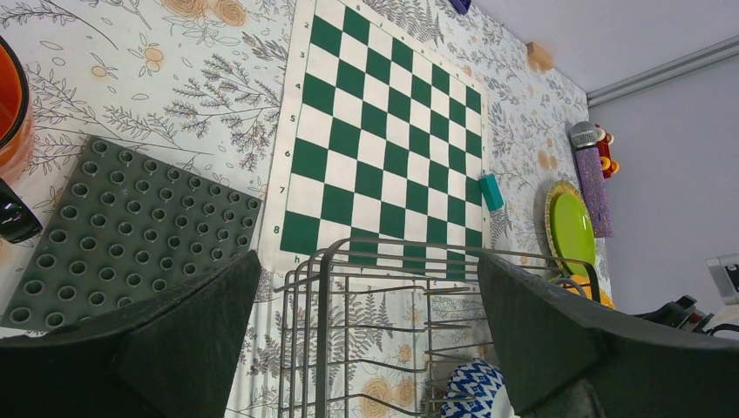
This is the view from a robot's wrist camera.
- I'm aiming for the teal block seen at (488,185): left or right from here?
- Right
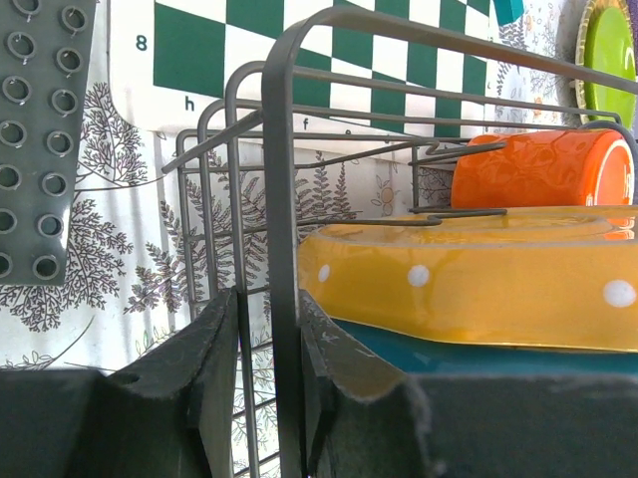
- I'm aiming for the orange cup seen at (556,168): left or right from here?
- Right
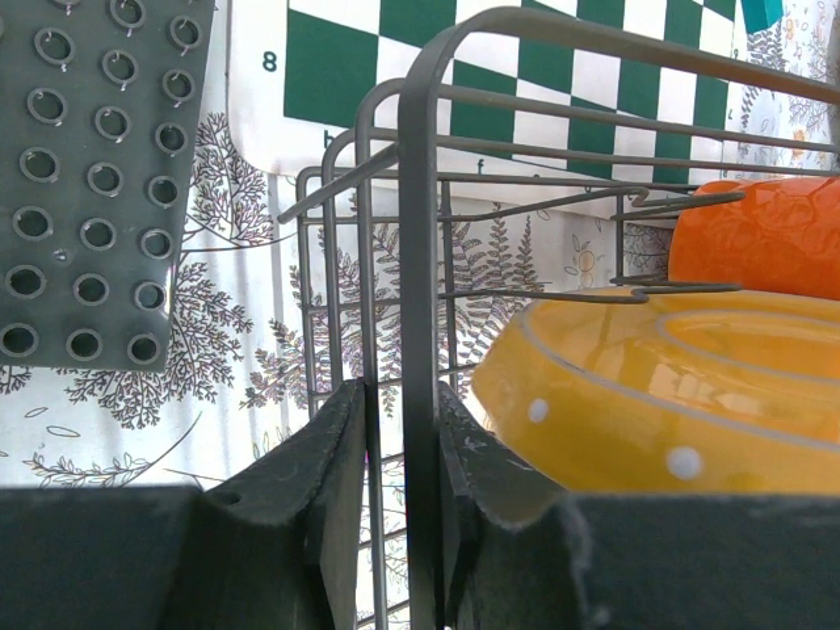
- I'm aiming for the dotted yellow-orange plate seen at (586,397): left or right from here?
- Right
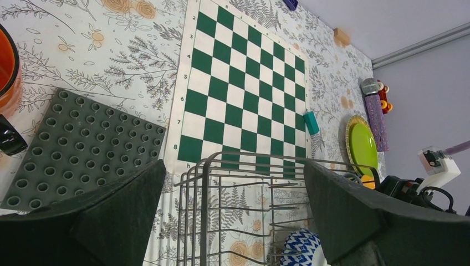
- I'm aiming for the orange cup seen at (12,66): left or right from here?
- Left
